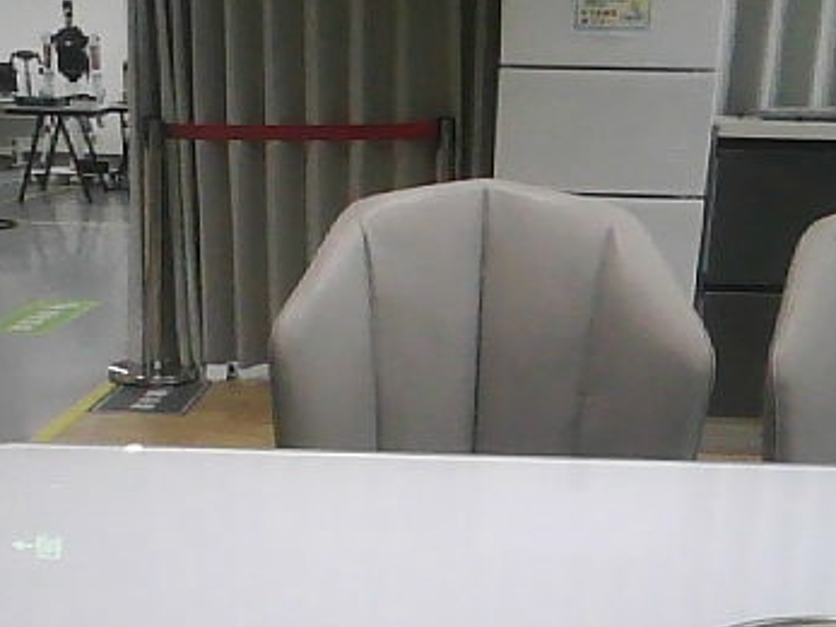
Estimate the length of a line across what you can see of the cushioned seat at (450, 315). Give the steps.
Real span ≈ 44.8 cm
Edge pixels: (281, 311), (700, 323)
Span in pixels = √((700 − 281)² + (323 − 311)²) = 419 px
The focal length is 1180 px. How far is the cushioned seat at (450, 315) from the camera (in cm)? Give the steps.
Distance = focal length × real span / span in pixels = 1180 × 44.8 / 419 = 126.2 cm
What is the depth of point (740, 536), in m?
0.757
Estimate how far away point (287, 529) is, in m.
0.742
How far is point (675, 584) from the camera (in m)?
0.681
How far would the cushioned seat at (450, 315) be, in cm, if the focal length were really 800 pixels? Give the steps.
Distance = focal length × real span / span in pixels = 800 × 44.8 / 419 = 85.5 cm
